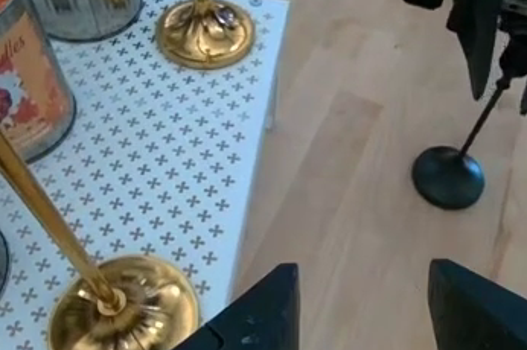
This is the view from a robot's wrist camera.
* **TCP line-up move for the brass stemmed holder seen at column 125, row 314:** 0.092 m left; 0.067 m down.
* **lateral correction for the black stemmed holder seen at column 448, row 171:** Right.
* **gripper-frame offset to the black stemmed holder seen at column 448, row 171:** 0.113 m right; 0.084 m down; 0.342 m forward.
